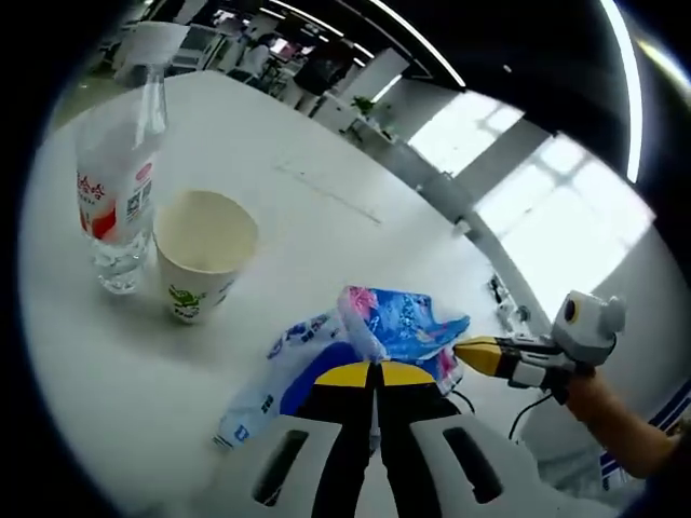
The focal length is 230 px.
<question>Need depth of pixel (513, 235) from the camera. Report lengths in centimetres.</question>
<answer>About 215.7 centimetres from the camera.</answer>
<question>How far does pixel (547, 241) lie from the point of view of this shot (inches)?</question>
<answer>That's 72.1 inches.</answer>
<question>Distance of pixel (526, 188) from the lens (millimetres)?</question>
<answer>Maybe 2117 millimetres.</answer>
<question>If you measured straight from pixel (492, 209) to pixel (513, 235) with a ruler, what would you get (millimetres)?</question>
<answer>444 millimetres or so.</answer>
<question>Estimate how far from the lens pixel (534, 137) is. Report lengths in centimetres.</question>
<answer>That's 207.1 centimetres.</answer>
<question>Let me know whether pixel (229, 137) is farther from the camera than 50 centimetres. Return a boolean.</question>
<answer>false</answer>
